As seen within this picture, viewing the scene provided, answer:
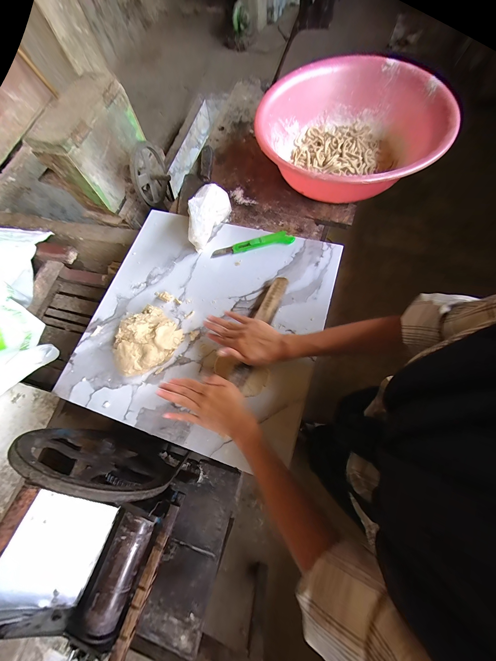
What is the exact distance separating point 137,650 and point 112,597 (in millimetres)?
385

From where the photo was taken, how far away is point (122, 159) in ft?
2.737

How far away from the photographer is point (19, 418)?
67.0cm

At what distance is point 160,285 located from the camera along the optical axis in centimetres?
53.3

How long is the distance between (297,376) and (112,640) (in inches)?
18.71

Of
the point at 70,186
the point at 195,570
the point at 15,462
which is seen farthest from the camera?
the point at 70,186

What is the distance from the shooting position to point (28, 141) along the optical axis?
662mm

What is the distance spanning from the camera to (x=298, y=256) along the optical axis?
51.9 cm

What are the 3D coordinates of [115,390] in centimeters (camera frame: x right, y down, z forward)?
(-26.8, 12.1, 46.7)

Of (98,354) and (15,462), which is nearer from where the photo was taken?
(15,462)

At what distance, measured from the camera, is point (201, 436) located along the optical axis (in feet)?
1.390

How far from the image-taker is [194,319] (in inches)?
19.57

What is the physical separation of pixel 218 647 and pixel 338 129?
4.666 ft

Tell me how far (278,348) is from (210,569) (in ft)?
1.848

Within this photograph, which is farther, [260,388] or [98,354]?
[98,354]

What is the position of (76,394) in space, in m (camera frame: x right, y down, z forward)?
(-0.350, 0.130, 0.470)

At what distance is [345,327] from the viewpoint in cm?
37.8

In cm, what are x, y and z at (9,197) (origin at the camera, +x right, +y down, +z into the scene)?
(-116.0, -64.5, 112.0)

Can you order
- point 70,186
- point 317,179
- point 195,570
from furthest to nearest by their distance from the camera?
point 70,186, point 195,570, point 317,179

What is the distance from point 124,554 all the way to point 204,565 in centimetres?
27.9

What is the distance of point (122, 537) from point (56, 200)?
5.487ft

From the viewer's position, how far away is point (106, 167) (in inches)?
30.99

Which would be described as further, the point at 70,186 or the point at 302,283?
the point at 70,186
